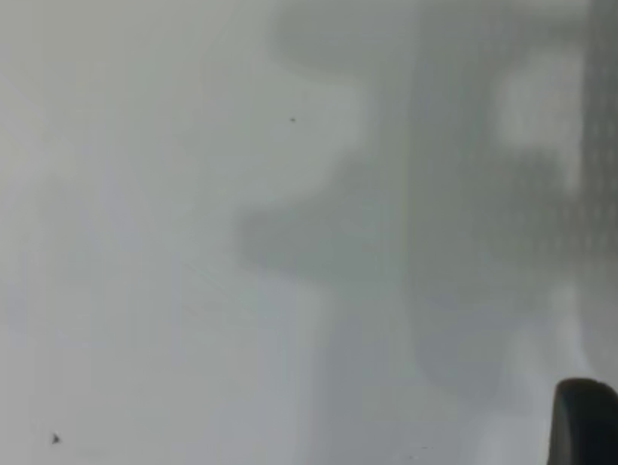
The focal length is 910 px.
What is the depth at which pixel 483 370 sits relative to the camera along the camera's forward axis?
0.362 metres

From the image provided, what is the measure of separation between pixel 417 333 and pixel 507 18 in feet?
0.419

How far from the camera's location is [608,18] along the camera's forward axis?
342 millimetres

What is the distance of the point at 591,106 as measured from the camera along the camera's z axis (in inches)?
13.62

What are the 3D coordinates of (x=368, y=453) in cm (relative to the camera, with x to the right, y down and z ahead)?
(2.4, 9.0, 37.1)

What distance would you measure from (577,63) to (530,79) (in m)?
0.018

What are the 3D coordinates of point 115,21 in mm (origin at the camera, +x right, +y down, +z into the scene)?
(-75, -82, 363)

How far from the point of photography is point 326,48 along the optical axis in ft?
1.165

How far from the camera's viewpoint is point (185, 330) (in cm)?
37.4

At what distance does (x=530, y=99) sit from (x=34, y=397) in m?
0.233

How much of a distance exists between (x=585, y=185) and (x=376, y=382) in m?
0.114

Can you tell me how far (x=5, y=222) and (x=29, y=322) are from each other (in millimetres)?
41

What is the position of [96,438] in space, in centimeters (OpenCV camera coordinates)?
(-8.7, 8.5, 38.3)

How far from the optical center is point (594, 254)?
352 millimetres

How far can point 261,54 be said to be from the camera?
0.358 meters

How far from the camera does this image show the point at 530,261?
355mm

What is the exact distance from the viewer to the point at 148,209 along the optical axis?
370 mm

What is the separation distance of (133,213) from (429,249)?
0.119m
